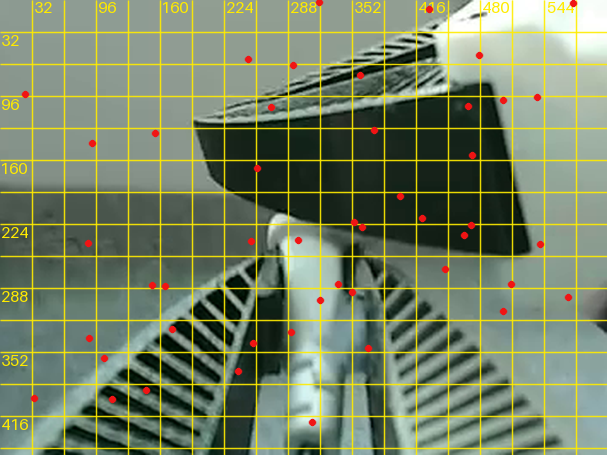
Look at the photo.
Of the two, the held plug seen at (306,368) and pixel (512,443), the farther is the held plug seen at (306,368).
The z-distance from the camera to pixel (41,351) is 15.7 inches.
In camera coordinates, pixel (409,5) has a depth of 23.0 inches.
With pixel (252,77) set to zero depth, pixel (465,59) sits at -17.6 inches.
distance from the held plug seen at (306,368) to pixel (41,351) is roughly 12.1 inches
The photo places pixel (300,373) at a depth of 4.8 inches.
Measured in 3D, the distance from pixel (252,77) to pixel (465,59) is 18.1 inches.
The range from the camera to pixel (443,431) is 3.5 inches.
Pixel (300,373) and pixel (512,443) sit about 1.7 inches from each other.
